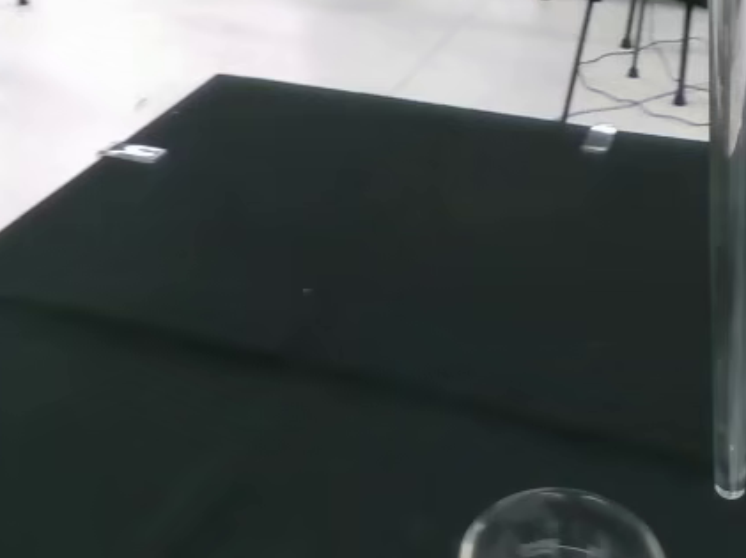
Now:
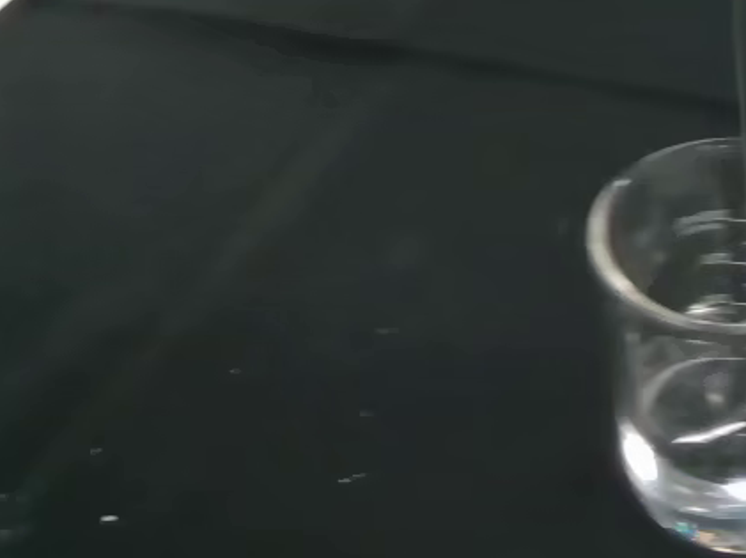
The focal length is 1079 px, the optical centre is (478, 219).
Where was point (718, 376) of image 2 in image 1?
out of view
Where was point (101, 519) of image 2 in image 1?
out of view
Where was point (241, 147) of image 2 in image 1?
[140, 446]
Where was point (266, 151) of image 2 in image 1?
[163, 450]
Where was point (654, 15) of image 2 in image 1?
[494, 340]
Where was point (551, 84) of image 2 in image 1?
[411, 397]
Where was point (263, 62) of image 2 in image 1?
[159, 364]
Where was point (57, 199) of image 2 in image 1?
out of view
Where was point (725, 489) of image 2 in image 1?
out of view
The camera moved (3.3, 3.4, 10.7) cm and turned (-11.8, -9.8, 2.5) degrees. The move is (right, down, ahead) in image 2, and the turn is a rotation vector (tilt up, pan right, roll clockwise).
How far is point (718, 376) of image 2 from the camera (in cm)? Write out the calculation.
Match in image 1: out of view, so can't triangulate
Estimated depth ≈ 27.3 cm
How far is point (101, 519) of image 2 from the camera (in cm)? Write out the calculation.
Match in image 1: out of view, so can't triangulate
Estimated depth ≈ 34.4 cm
